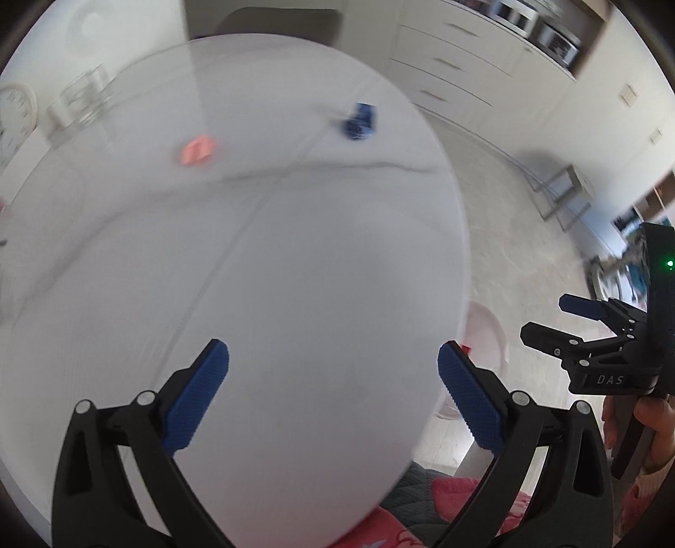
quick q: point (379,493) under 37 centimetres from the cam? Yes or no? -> Yes.
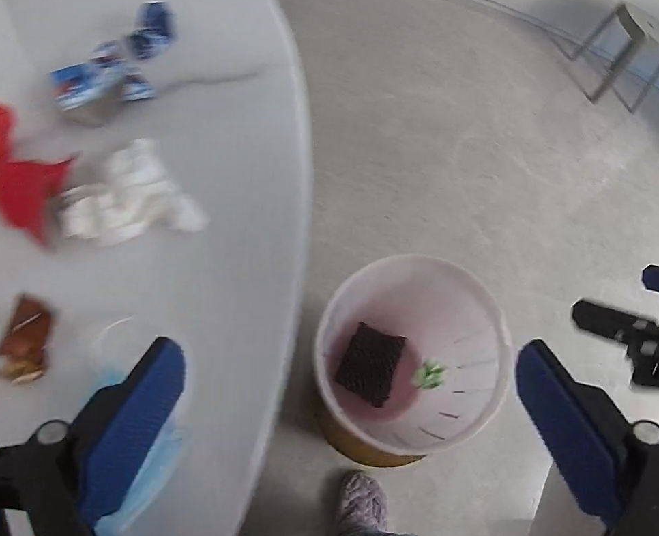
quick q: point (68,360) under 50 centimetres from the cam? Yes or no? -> Yes.
